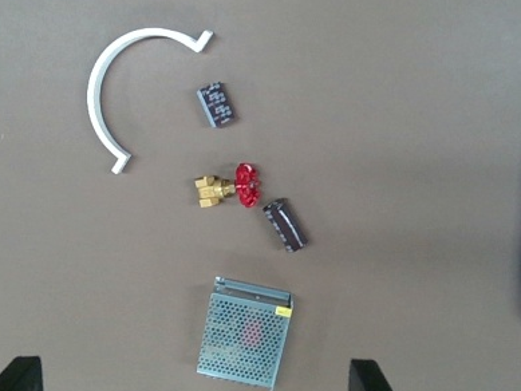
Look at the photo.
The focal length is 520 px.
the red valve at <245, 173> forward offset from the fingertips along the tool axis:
43.3 centimeters
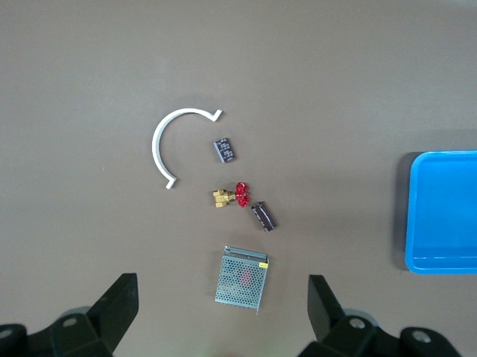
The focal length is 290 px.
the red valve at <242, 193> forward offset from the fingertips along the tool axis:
42.5 centimeters
